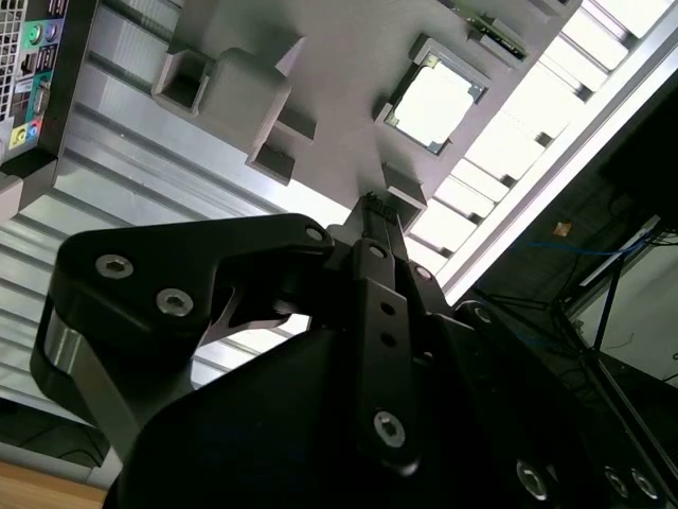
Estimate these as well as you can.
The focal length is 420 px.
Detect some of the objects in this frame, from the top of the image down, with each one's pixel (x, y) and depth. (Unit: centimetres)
computer motherboard port panel: [43, 42], 24.9 cm
black metal stand: [393, 396], 7.3 cm

